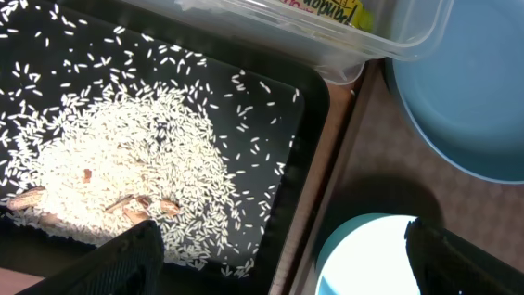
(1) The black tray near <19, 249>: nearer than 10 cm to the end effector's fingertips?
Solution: no
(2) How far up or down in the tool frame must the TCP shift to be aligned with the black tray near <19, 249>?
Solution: down: 10.1 cm
